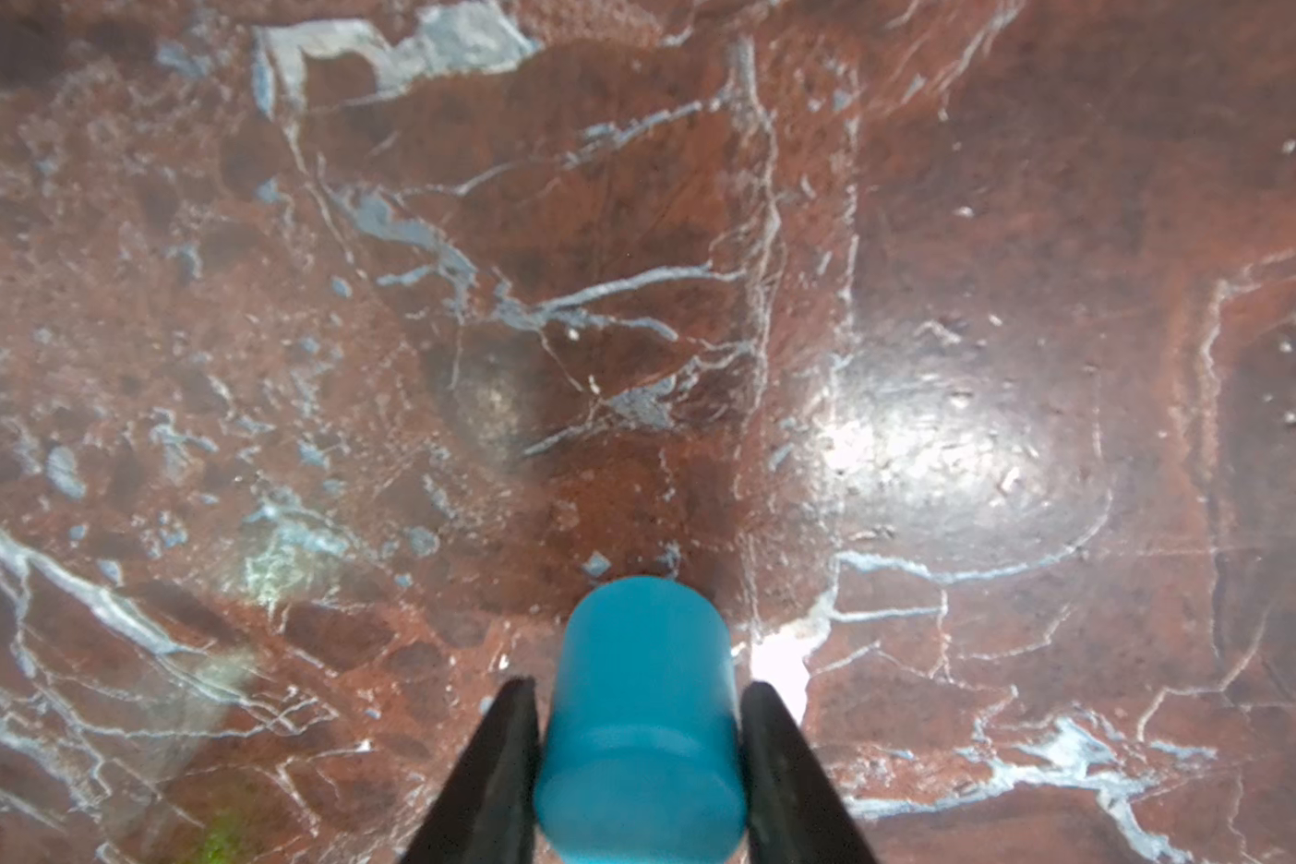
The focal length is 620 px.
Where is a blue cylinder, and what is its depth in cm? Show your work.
Position in the image: (641, 805)
Endpoints: (546, 744), (735, 726)
Apparent size = √((735 - 546)² + (744 - 726)²) = 190 px
Real size ≈ 2.6 cm
Distance from the camera = focal length · real size / apparent size = 620 · 2.6 / 190 = 8.5 cm
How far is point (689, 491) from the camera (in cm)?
10.2
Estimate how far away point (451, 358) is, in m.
0.10
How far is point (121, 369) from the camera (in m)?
0.10
